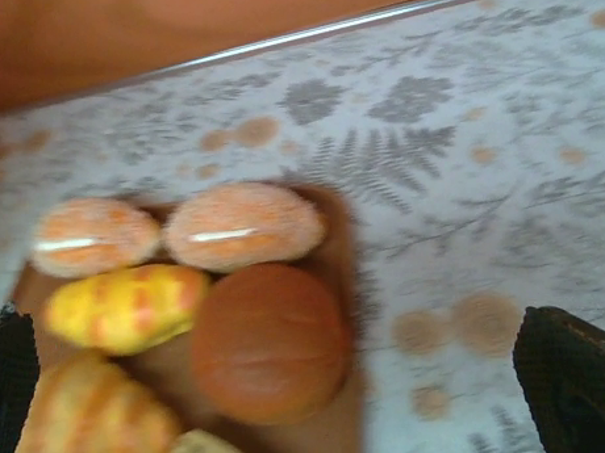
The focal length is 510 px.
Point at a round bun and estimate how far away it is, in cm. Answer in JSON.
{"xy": [270, 357], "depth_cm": 26.4}
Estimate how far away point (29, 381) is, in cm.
9.3
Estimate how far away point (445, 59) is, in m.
0.454
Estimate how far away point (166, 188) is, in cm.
44.8
